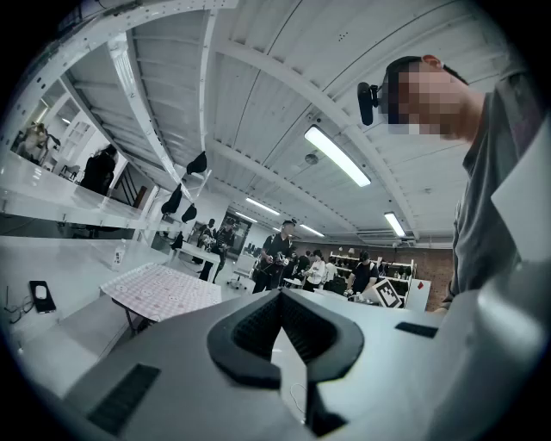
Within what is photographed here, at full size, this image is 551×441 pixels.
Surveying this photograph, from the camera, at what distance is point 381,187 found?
1.94 meters

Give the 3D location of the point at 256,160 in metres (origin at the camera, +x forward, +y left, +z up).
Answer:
(2.656, 0.439, 1.321)

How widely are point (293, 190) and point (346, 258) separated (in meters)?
2.88

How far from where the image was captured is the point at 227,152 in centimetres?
246.6

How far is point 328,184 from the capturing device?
2.55 meters

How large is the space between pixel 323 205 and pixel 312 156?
6.302 ft

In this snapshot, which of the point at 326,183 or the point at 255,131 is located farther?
the point at 326,183

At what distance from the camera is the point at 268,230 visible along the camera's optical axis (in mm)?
4616

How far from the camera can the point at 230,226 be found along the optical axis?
2.77 m

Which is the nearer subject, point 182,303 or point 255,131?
point 182,303

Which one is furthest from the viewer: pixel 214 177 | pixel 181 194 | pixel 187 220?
pixel 214 177

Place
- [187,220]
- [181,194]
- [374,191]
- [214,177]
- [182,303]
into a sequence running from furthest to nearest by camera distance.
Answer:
[214,177] > [374,191] > [187,220] > [181,194] > [182,303]

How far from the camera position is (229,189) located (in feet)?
13.96

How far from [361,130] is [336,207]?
7.092 feet

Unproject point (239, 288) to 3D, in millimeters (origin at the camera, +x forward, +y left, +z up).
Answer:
(3055, 936, -1708)

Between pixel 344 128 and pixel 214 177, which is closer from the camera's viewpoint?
pixel 344 128

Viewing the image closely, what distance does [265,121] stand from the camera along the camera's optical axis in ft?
5.48

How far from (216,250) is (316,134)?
2.48m

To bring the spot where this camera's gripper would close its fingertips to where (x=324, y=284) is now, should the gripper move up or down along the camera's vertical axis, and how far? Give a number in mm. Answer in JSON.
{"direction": "down", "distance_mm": 1391}

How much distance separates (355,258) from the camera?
12.028 feet

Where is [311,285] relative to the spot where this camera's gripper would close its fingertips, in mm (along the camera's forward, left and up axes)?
(2592, -773, -1388)

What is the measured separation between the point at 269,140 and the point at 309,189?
1.47 meters

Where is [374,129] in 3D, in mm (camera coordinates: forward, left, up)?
(1175, -1211, 1131)

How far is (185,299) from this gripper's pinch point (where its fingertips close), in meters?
0.97

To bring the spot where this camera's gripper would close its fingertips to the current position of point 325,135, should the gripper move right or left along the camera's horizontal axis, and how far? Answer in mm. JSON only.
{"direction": "right", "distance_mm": 544}

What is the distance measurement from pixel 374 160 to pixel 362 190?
95.9 cm

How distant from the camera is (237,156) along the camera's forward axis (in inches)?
99.59
